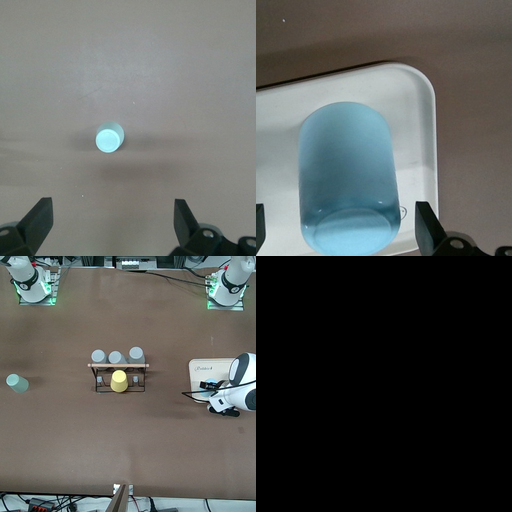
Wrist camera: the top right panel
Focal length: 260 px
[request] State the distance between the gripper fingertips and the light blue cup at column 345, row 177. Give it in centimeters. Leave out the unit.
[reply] 3.5
